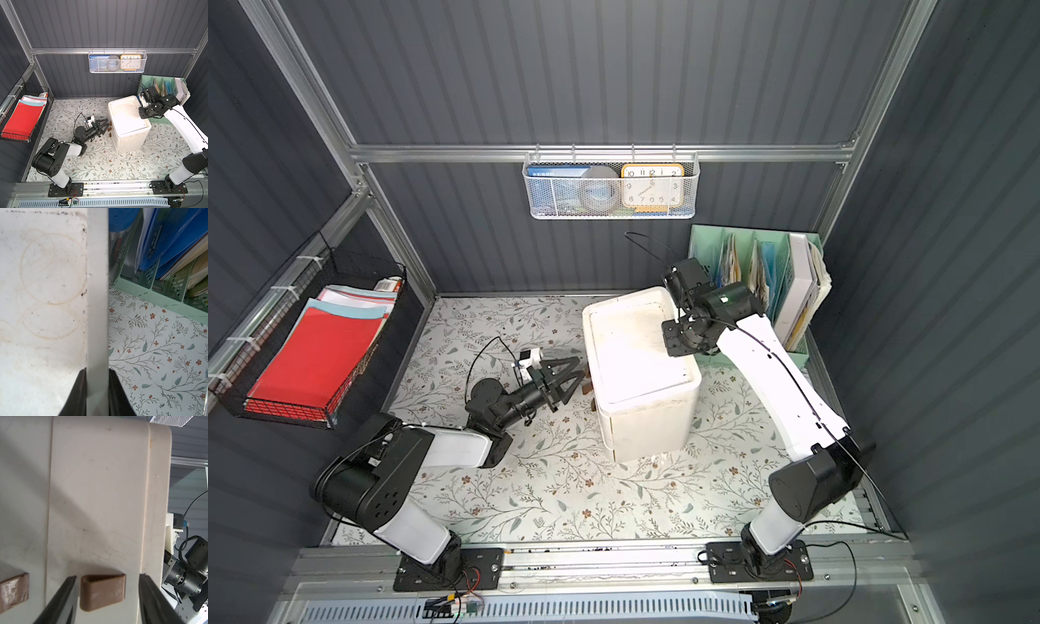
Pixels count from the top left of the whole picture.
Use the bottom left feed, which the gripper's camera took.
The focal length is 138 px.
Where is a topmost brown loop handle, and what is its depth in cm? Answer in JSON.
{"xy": [101, 592], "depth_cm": 9.8}
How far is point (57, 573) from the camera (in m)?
0.105
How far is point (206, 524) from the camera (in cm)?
84.6
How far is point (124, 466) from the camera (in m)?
0.106
